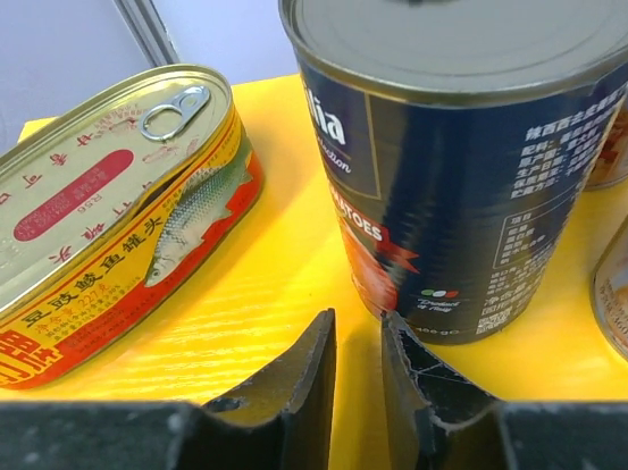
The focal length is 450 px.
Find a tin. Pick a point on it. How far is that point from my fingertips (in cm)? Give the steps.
Where the fingertips would meet: pixel (357, 324), depth ≈ 14.9 cm
Tin: pixel (122, 193), depth ≈ 16.0 cm
Ahead = object depth - fingertip depth = 16.0 - 14.9 = 1.1 cm
Right of the fingertips ≈ -8.6 cm
Down from the fingertips ≈ -4.6 cm
Straight-line distance = √(ahead² + right² + down²) = √(1.1² + (-8.6)² + (-4.6)²) = 9.8 cm
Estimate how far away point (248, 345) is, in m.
0.167
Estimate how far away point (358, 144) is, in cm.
8.5
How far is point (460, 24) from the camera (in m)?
0.076
